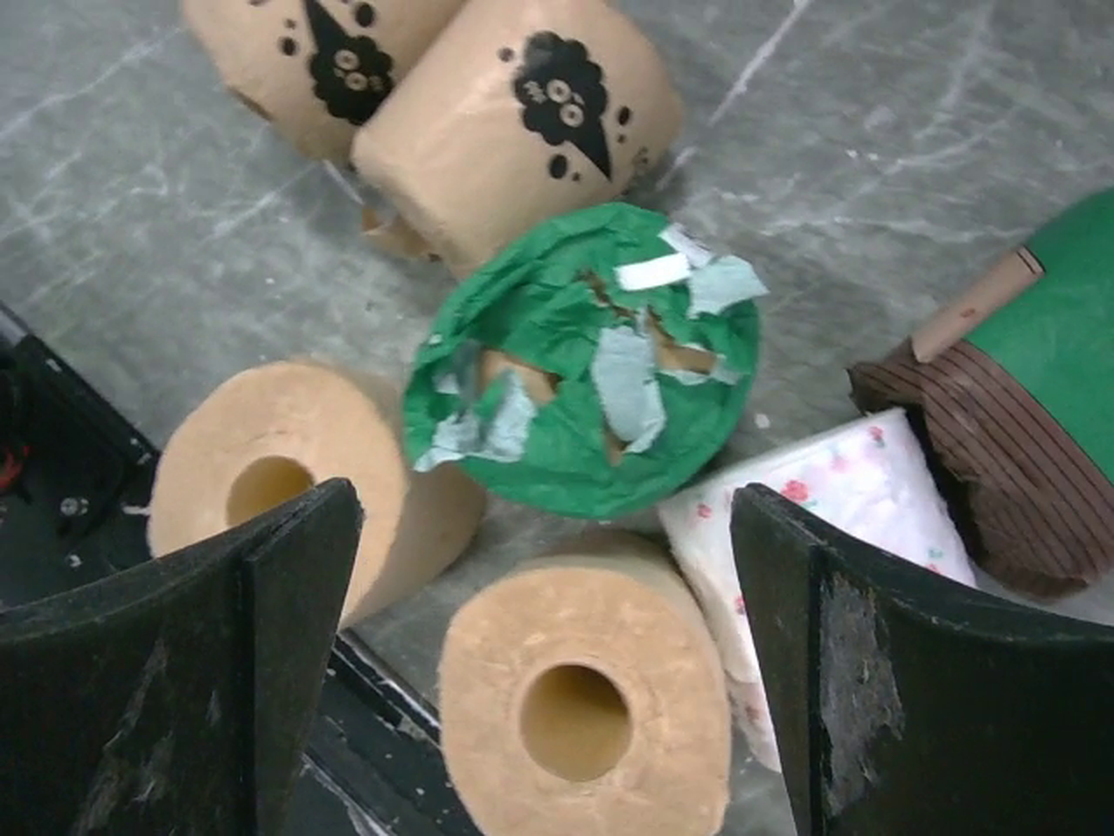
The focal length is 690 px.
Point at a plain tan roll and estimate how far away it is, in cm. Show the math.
Location: (585, 714)
Endpoints: (441, 683), (723, 683)
Apparent size = 723 − 441 = 282 px
Real size ≈ 10.2 cm
Depth = focal length × real size / apparent size = 690 × 10.2 / 282 = 25.0 cm
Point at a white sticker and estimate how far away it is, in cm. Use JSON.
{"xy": [674, 235], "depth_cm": 24.4}
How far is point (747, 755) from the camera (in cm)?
33.3
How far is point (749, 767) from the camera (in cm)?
33.2
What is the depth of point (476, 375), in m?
0.241
